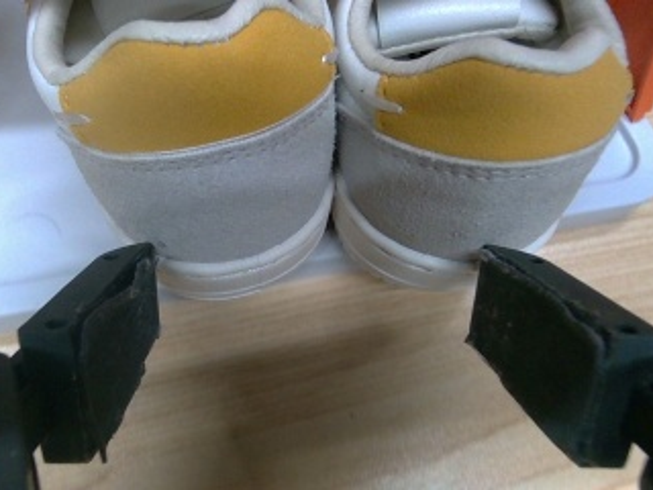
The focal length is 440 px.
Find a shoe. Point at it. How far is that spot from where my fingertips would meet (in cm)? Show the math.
Where the fingertips would meet: pixel (311, 274), depth ~ 11.4 cm
Shoe: pixel (188, 92), depth ~ 6.7 cm
Ahead = object depth - fingertip depth = 6.7 - 11.4 = -4.7 cm
Right of the fingertips ~ -2.2 cm
Down from the fingertips ~ -3.1 cm
Total distance = sqrt(ahead**2 + right**2 + down**2) = sqrt((-4.7)**2 + (-2.2)**2 + (-3.1)**2) = 6.0 cm
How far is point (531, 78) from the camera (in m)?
0.066
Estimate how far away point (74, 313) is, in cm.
6.7
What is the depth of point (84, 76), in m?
0.067
